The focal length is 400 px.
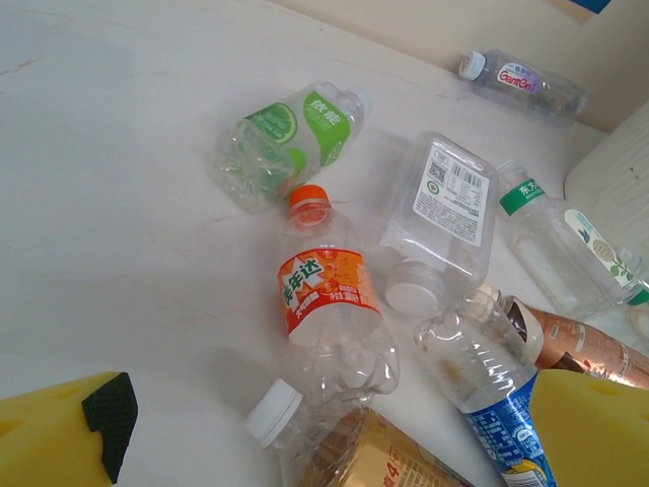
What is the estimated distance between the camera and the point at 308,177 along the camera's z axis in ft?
1.01

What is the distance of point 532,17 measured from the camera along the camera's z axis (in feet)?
1.60

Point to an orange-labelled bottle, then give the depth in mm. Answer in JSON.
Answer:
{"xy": [330, 304], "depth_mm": 223}

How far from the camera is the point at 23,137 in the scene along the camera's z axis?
0.875 feet

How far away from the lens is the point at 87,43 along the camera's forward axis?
332 millimetres

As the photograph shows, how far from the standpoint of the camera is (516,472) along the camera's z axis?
0.763 ft

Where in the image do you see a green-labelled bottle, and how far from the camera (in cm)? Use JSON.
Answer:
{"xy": [284, 143], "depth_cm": 27.4}

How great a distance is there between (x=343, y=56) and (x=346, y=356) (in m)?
0.38

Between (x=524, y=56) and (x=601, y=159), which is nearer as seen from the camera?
(x=601, y=159)

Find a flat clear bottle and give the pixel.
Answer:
(446,208)

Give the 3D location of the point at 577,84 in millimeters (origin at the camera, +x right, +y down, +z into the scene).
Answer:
(346, -217, 541)

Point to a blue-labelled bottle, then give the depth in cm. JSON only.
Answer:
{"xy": [497, 396], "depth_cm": 24.0}

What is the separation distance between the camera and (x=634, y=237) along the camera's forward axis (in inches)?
15.75

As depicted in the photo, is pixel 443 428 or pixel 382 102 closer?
pixel 443 428

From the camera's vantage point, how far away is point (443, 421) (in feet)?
0.88

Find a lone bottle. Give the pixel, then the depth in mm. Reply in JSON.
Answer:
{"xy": [522, 82], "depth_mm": 504}

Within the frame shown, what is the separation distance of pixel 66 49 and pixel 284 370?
1.014 feet

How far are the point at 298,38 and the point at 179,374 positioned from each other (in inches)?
15.10

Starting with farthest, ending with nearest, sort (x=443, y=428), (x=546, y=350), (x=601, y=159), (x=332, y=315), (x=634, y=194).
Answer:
(x=601, y=159), (x=634, y=194), (x=546, y=350), (x=443, y=428), (x=332, y=315)

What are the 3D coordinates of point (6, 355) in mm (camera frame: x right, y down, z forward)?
(-162, 57, 201)

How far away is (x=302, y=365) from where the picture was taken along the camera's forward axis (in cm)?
22.3

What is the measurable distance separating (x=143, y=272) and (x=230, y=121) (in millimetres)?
160
